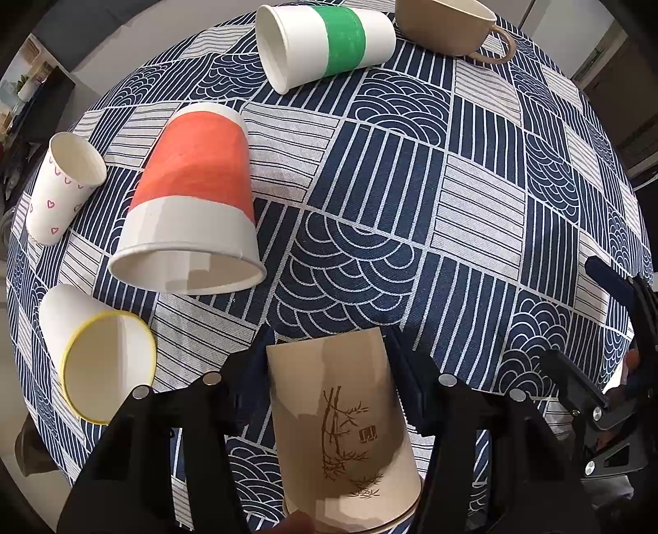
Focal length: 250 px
Which has the larger depth value, pixel (x=472, y=81) or pixel (x=324, y=373)?
Answer: Pixel (x=472, y=81).
If you measured straight from pixel (x=324, y=373) to pixel (x=436, y=277) with a ruler, what would you get in mm?
Answer: About 88 millimeters.
Order pixel (x=286, y=383) and pixel (x=175, y=330) by distance to the camera: which is closest?
Answer: Pixel (x=286, y=383).
Tell me the distance from the camera to pixel (x=436, y=277). [mm]
Answer: About 139 millimeters.
Checking: how far is pixel (x=335, y=398) from my camera right now in mm?
Answer: About 85 millimeters.
